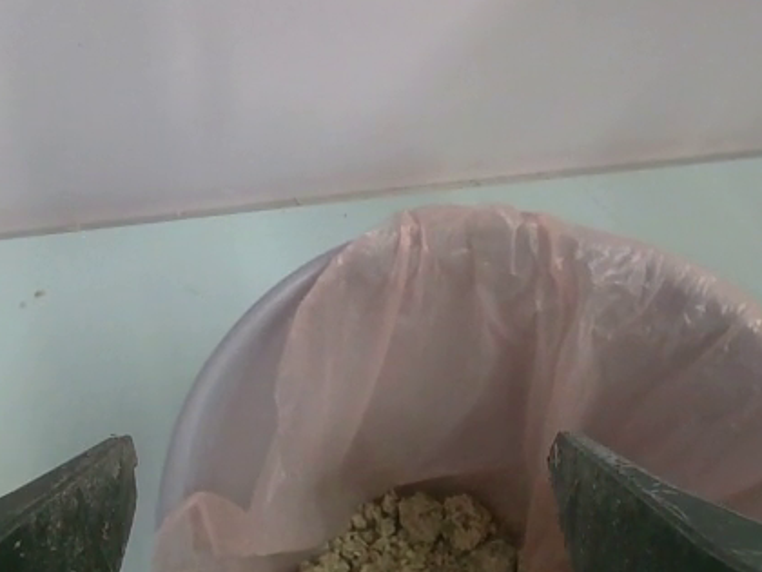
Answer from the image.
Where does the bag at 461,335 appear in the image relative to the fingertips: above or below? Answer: Above
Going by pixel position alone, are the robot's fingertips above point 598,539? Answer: Yes
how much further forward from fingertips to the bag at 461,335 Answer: Roughly 0.090 m
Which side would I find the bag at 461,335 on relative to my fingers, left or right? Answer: Right
